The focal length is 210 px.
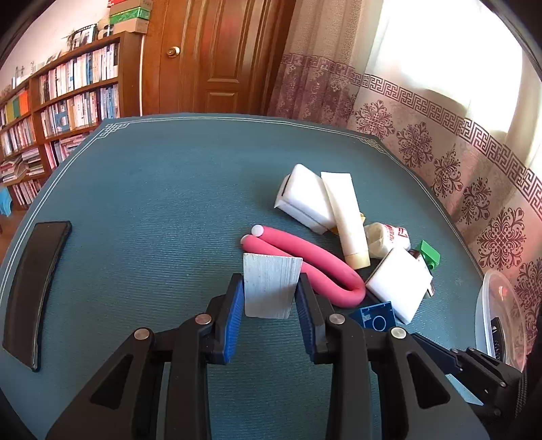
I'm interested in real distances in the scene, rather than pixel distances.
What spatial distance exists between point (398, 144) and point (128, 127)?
70.7 cm

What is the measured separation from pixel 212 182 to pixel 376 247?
0.647ft

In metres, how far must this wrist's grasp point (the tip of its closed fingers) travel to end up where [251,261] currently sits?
0.033

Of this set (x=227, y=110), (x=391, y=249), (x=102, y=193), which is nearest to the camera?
(x=391, y=249)

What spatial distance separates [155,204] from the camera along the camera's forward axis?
0.202 m

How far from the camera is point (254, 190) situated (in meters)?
0.244

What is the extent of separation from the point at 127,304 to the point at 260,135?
349 mm

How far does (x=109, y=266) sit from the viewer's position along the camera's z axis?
14.3 cm

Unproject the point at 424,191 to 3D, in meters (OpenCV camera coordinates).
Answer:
(0.345, -0.078, 0.356)

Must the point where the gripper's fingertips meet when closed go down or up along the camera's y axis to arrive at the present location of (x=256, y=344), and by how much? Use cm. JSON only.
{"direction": "down", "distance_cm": 4.8}

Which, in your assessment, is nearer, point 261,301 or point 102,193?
point 261,301

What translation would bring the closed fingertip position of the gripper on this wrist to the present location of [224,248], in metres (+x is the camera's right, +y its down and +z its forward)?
(-0.038, -0.015, 0.050)

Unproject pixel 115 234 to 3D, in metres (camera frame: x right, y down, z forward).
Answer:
(-0.152, 0.008, 0.166)

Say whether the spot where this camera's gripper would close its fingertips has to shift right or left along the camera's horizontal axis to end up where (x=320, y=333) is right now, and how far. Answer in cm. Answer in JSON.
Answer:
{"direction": "right", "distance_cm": 2.1}

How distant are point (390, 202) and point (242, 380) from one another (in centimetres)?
30.6

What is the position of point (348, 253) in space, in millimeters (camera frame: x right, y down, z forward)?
(73, 24, 178)

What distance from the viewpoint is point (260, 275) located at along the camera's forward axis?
108mm

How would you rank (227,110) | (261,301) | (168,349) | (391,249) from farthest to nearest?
(227,110) → (391,249) → (261,301) → (168,349)

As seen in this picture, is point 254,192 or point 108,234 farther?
point 254,192

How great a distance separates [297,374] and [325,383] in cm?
2.3

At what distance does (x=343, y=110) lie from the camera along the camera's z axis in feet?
1.992

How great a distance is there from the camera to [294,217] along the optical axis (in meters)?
0.207

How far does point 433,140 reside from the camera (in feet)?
1.227

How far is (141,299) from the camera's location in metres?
0.133

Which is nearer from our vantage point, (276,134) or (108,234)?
(108,234)

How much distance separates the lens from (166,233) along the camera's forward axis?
180 millimetres

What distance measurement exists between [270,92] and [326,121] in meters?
0.616
